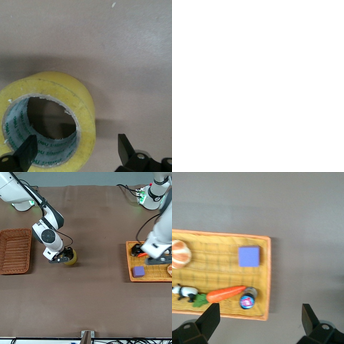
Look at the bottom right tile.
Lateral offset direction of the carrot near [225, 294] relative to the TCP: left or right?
left
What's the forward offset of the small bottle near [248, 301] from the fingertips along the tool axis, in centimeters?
26
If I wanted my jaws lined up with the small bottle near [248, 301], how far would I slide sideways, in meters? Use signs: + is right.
-0.06
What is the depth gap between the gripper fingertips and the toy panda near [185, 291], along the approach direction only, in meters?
0.32
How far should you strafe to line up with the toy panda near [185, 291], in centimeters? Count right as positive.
-29
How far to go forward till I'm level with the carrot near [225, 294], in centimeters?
32
